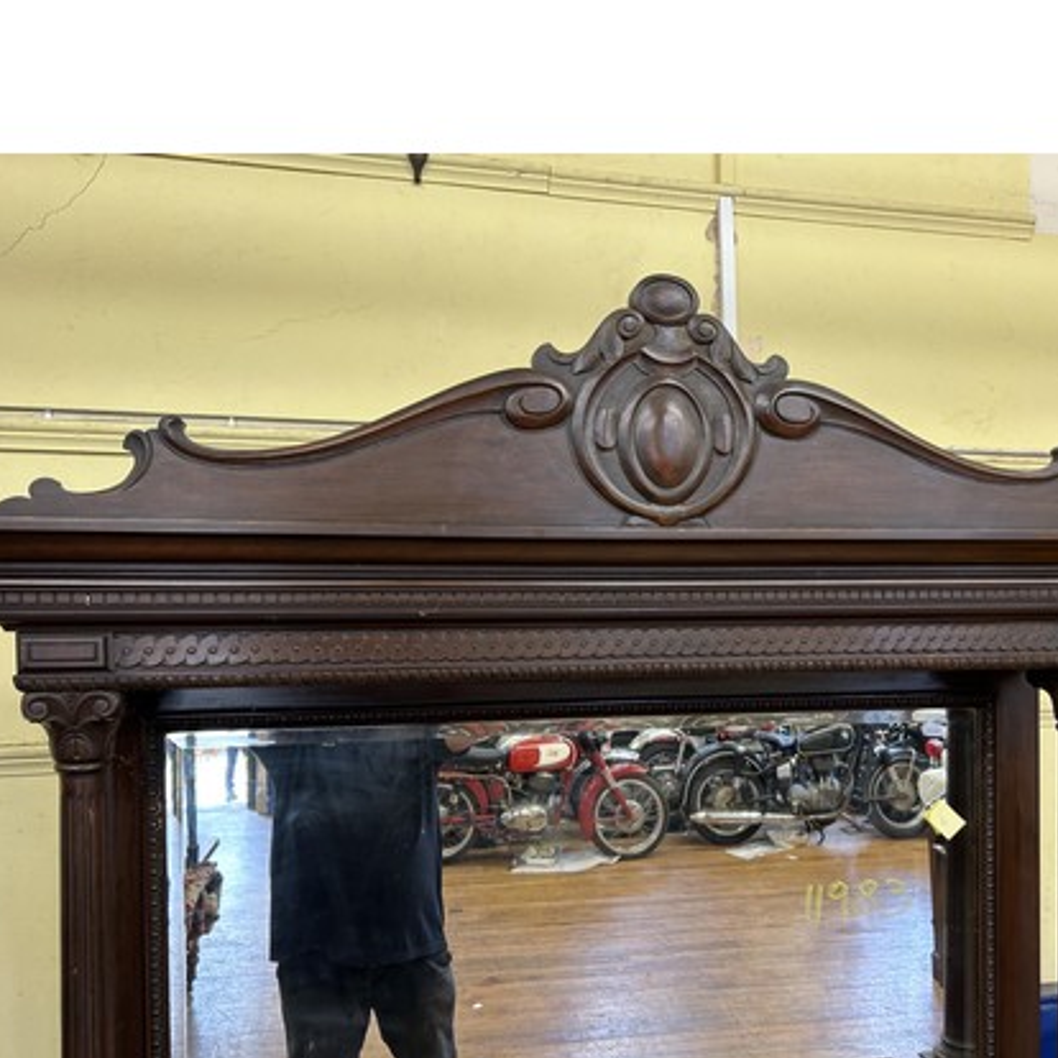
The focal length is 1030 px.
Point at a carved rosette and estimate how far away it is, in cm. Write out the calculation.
Location: (668, 405)
Edge pixels: (535, 364), (806, 430)
Size in pixels = sqrt((806 - 535)^2 + (430 - 364)^2) = 279 px
Real size: about 29.6 cm
Depth = focal length * real size / size in pixels = 1030 * 29.6 / 279 = 109.3 cm
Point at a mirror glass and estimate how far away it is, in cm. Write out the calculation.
Location: (581, 900)
Edge pixels: (175, 893), (941, 916)
Size in pixels = sqrt((941 - 175)^2 + (916 - 893)^2) = 766 px
Real size: about 96.7 cm
Depth = focal length * real size / size in pixels = 1030 * 96.7 / 766 = 130.0 cm
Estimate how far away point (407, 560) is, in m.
1.032
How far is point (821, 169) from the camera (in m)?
1.691
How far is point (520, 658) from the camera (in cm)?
106.7
